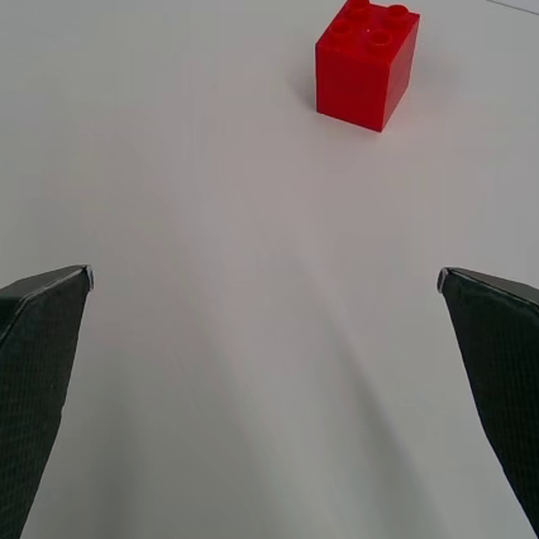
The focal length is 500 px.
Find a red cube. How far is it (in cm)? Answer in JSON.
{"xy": [365, 51], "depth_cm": 19.0}
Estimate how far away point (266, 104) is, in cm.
22.9
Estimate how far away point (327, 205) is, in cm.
19.1
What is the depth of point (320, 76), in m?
0.206
